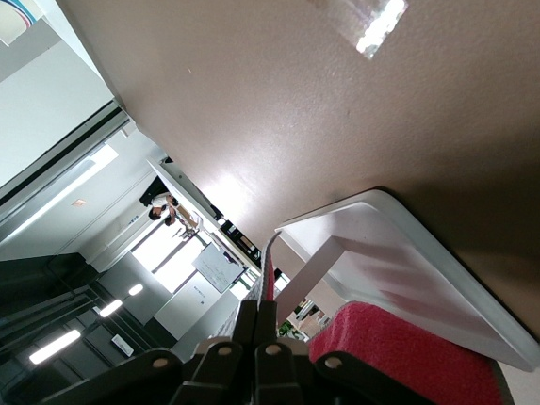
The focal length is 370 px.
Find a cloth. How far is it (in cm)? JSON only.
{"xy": [449, 374], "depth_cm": 18.3}
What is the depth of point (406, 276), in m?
0.20
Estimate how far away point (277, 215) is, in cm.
35.7
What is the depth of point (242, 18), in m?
0.13
